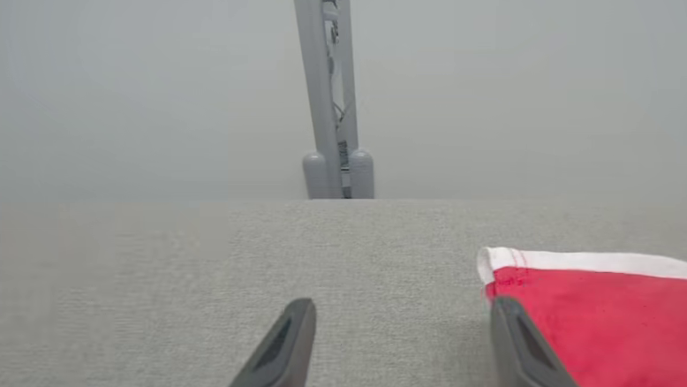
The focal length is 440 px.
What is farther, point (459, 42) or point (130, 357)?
point (459, 42)

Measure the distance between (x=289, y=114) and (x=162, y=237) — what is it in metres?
0.385

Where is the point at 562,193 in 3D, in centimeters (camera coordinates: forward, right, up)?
(73.8, 38.2, 0.3)

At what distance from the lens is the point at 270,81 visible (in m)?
0.688

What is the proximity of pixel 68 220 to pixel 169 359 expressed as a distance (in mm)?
216

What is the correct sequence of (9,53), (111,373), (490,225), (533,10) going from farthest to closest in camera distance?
1. (9,53)
2. (533,10)
3. (490,225)
4. (111,373)

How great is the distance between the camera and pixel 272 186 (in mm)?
776

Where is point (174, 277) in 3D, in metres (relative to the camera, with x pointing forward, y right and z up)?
(0.313, -0.117, -0.059)

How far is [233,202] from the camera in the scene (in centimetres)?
40.7

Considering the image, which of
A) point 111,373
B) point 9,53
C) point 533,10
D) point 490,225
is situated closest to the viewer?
point 111,373

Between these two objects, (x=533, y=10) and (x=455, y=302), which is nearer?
(x=455, y=302)

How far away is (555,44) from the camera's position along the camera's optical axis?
62.1cm

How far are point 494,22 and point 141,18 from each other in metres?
0.472

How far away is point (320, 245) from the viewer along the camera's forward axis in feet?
1.118

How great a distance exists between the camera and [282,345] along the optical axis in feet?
0.290

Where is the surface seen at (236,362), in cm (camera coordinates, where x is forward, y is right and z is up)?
(24.6, -6.2, -9.6)

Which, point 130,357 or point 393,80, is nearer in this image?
point 130,357

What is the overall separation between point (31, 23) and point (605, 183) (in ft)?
2.932

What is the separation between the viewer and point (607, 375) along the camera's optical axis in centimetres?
15.0

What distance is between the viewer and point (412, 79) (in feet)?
2.205

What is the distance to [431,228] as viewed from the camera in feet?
1.168

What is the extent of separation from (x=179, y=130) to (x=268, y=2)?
0.239 metres

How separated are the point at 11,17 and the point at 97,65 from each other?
0.378 feet
